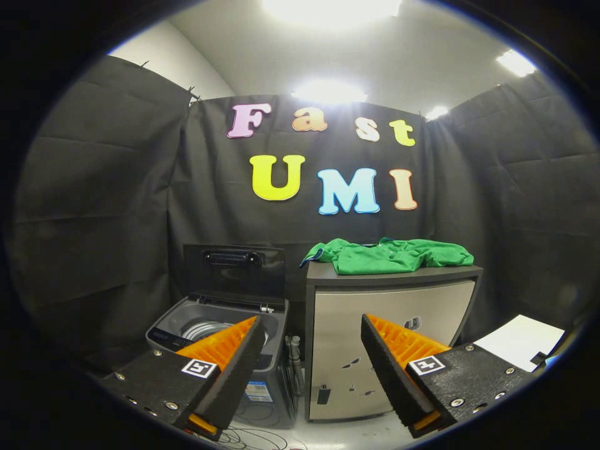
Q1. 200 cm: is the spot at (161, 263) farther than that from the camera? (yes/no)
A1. No.

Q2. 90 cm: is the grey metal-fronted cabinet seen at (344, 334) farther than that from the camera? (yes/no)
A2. No.

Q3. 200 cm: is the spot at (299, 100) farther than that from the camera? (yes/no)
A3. No.

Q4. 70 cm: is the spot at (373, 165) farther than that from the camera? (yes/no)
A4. Yes.

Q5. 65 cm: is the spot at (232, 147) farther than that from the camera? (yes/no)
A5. Yes.

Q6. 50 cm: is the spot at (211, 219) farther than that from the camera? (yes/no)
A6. Yes.

